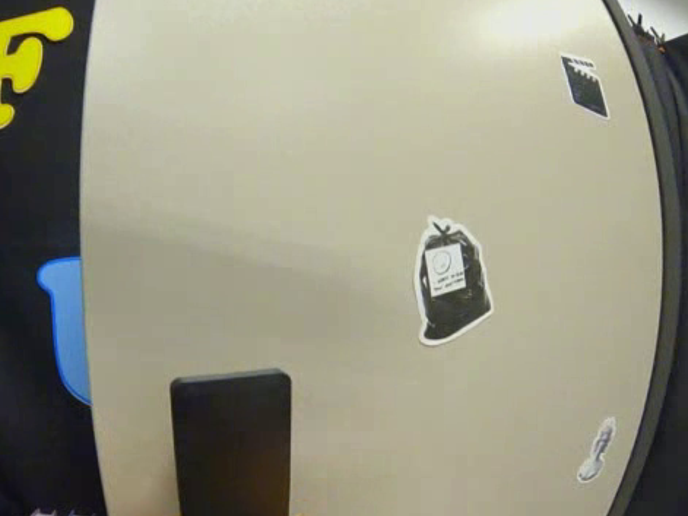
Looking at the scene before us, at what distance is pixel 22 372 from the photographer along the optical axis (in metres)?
0.668

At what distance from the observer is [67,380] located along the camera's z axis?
67.5 centimetres

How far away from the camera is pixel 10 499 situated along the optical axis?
63.2cm

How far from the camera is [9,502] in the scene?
2.065 feet

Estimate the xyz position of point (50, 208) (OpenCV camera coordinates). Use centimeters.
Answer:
(-47.8, -11.1, 68.6)

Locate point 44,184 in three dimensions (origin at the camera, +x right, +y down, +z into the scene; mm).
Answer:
(-490, -159, 685)

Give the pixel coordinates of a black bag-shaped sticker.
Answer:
(453,279)

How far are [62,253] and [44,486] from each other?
0.496 meters

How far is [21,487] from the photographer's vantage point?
637mm

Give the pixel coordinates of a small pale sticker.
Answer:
[596, 450]

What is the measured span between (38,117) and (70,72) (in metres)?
0.110

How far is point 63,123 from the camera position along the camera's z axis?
0.690 meters

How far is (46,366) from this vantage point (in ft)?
2.219

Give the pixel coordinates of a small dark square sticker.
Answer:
(585, 86)

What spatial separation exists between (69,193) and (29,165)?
0.345 ft

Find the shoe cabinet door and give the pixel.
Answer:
(351,215)

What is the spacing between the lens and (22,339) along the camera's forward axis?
26.48 inches
